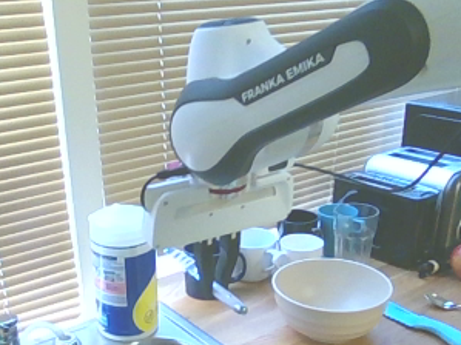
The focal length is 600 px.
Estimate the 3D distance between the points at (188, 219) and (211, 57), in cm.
18.9
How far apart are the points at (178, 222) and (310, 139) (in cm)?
19.2
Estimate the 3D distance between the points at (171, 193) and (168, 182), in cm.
1.6
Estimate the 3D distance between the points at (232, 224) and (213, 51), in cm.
21.8
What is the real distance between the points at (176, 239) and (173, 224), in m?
0.022
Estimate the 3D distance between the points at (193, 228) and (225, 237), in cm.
5.9
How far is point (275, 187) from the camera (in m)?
0.755
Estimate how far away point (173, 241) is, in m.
0.727
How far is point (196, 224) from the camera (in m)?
0.729
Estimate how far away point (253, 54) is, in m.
0.608
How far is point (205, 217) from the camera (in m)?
0.731
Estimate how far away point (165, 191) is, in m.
0.693
